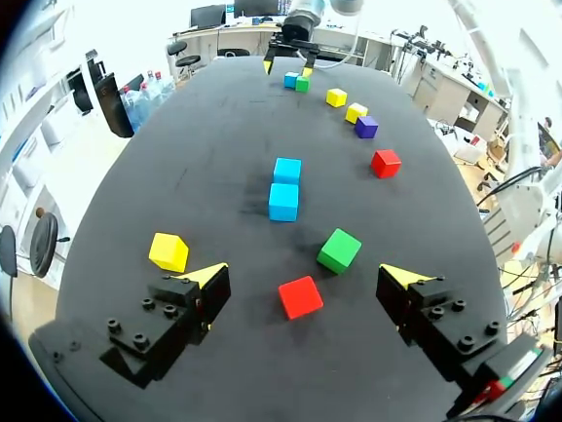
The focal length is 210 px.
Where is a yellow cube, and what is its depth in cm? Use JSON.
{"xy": [168, 253], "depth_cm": 15.9}
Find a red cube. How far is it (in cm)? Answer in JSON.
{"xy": [300, 297], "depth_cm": 15.3}
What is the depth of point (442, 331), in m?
0.04
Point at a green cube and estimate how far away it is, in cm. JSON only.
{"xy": [342, 247], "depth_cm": 18.6}
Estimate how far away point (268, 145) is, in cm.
31.1
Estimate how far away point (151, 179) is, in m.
0.25
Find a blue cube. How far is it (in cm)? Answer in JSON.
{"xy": [283, 195], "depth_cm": 21.7}
